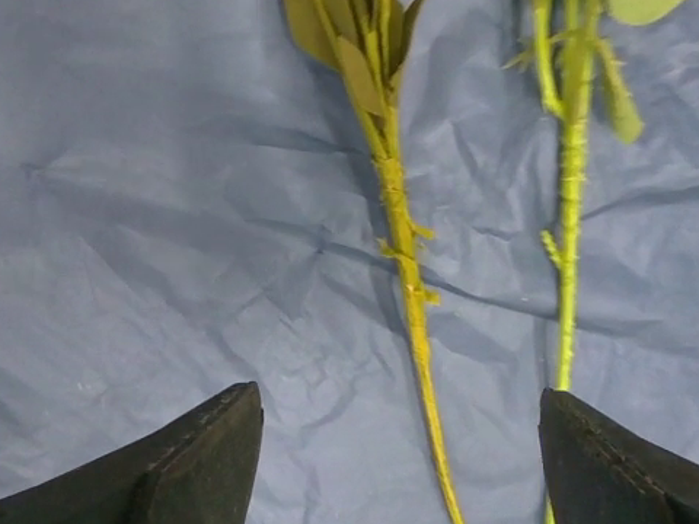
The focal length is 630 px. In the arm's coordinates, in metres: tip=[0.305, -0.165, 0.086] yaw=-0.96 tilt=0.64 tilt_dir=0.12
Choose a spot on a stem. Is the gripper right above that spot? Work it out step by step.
Stem: pixel (578, 44)
Spot straight below the gripper: (333, 320)
Offset right in the picture ≈ 0.071 m
Offset up in the picture ≈ 0.084 m
Picture right, in the arm's axes = (cos(yaw), sin(yaw)) = (cos(-0.96), sin(-0.96)) = (0.574, -0.819)
Picture up, in the arm's axes = (-sin(yaw), cos(yaw)) = (0.819, 0.574)
Move = offset right · picture right + offset up · picture up = 0.071 · (0.574, -0.819) + 0.084 · (0.819, 0.574) = (0.110, -0.010) m
Target = tip + move = (0.305, -0.165) + (0.110, -0.010) = (0.415, -0.175) m
Length of the move = √(0.110² + (-0.010)²) = 0.110 m
Lined up (within 0.02 m)? 0.110 ≥ 0.02, so no
